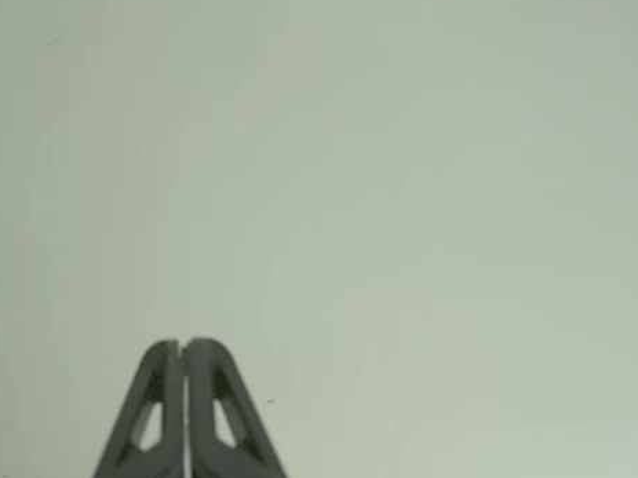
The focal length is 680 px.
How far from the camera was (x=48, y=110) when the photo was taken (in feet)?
1.937

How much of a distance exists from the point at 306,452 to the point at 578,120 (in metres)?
0.475

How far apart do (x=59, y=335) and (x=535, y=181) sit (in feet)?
1.684

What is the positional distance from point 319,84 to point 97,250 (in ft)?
0.881

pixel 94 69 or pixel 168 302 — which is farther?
pixel 168 302

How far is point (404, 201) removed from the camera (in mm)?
700

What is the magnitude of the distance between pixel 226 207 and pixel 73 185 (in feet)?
0.496

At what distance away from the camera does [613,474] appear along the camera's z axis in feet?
3.082

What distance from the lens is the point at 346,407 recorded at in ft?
2.690

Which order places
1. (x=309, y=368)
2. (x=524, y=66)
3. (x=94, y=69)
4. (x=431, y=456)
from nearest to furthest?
(x=94, y=69) < (x=524, y=66) < (x=309, y=368) < (x=431, y=456)

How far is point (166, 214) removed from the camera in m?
0.661

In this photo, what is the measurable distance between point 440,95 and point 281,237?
19.4cm

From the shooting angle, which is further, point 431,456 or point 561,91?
point 431,456

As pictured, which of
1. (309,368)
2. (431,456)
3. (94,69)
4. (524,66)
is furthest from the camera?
(431,456)

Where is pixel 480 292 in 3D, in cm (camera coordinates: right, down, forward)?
(16.8, 5.9, 76.8)

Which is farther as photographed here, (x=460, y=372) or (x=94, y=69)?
(x=460, y=372)

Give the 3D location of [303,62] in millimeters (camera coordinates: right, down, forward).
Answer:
(-15, -153, 616)

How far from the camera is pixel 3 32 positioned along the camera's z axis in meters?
0.552

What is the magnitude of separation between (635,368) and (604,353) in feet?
0.166

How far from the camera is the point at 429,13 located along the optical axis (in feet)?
2.022

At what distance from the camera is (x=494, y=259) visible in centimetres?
74.9

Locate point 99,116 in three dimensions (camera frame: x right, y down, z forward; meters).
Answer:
(-0.198, -0.114, 0.602)

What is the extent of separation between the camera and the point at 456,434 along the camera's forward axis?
86.7 cm
